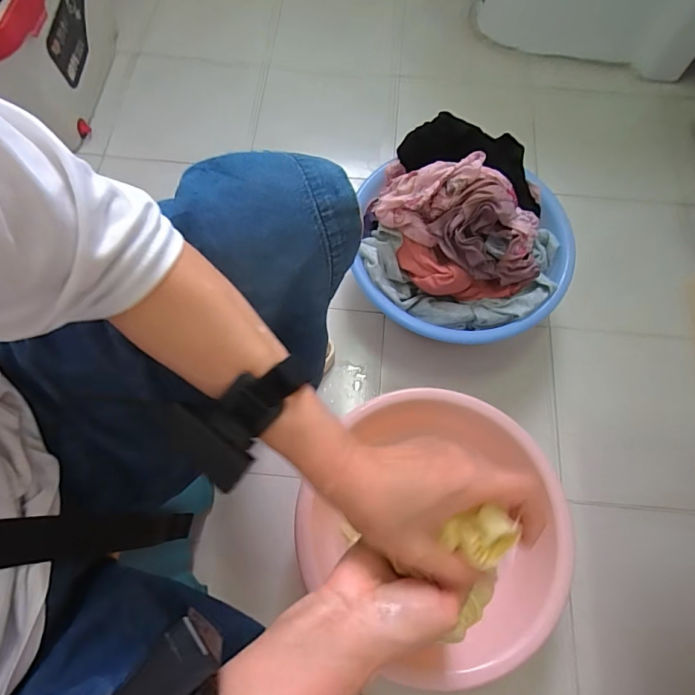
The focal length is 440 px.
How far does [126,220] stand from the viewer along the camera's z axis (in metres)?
0.250

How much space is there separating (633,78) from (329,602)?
1.192 meters

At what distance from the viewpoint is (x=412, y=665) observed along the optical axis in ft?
1.663

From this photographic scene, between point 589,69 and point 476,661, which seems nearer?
point 476,661

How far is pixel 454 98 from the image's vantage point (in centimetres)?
97.0

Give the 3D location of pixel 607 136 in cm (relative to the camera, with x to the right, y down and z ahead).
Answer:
(56.0, -45.6, 94.0)

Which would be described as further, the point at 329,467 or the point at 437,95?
the point at 437,95

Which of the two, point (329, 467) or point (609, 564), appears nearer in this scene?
point (329, 467)

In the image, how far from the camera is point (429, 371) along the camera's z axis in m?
0.765

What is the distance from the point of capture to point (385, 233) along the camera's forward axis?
0.672 metres

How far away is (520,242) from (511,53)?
0.616 m

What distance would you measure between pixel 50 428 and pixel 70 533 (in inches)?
3.35

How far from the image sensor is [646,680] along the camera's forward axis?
62.7 centimetres

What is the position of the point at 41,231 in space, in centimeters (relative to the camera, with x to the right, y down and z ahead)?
(-14.7, -5.6, 21.0)

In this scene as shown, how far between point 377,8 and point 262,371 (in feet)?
4.213

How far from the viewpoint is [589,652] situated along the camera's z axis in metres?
0.621

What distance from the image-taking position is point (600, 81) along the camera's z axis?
3.135 ft

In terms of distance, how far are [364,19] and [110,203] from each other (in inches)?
49.99

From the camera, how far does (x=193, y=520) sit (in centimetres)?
58.8

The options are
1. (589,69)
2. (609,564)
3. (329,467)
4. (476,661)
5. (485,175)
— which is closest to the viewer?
(329,467)

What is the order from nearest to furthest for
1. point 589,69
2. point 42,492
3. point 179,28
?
point 42,492 < point 589,69 < point 179,28

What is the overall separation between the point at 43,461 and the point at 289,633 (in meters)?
0.231

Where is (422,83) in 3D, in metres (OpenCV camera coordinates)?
(0.164, -0.583, 0.961)
